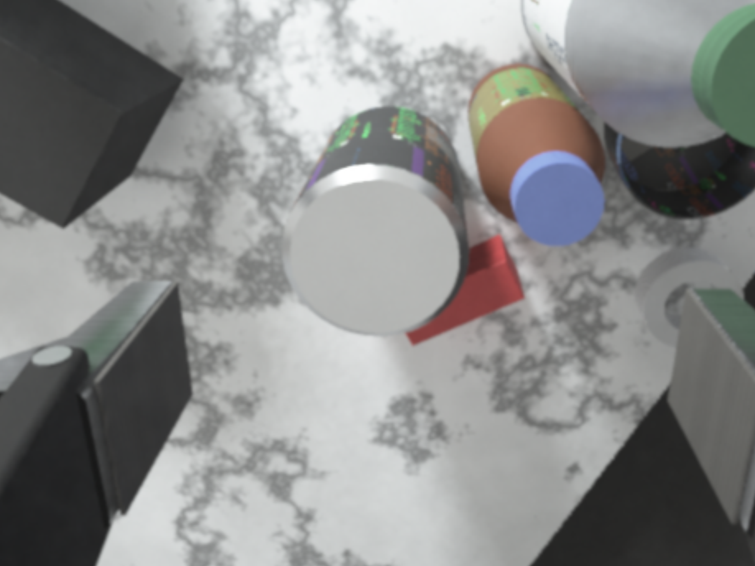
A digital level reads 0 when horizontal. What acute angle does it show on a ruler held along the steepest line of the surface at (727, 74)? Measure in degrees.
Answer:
0°
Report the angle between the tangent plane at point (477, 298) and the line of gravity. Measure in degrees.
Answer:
90°
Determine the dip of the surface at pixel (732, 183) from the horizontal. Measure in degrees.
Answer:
87°
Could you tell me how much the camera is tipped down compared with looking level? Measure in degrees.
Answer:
63°
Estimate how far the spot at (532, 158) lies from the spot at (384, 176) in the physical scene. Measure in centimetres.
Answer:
5.6 cm
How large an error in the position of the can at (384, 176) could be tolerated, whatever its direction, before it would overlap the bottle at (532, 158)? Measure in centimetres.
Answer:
1.1 cm
